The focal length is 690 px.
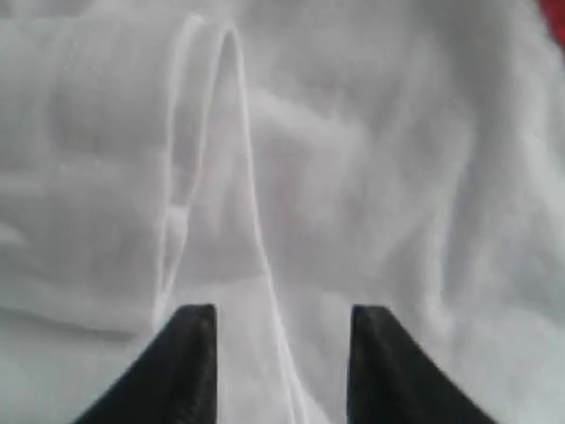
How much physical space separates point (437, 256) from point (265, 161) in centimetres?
4.6

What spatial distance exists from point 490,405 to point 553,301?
0.090 ft

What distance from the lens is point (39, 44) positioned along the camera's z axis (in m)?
0.158

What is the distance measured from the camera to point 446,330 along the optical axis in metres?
0.159

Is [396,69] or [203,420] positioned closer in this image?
[203,420]

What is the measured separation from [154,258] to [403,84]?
0.235 feet

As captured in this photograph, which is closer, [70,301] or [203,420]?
[203,420]

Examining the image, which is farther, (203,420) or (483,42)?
(483,42)

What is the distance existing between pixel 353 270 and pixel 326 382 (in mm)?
26

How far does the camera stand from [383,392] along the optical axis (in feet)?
0.301

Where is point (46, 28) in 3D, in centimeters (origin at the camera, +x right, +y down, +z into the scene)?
(-5.5, -4.3, 16.0)

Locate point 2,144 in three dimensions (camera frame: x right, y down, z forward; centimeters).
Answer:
(-6.3, -1.5, 15.4)

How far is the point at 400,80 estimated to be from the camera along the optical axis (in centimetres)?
16.5

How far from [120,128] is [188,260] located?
1.34 inches

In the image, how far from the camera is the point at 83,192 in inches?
6.03

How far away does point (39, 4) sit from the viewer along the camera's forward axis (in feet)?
0.543

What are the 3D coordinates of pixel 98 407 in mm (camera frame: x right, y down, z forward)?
(-22, 23, 84)

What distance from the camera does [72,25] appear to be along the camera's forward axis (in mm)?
160

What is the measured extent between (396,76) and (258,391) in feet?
0.264

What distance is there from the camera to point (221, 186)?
0.533ft

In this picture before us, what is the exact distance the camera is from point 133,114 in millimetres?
154
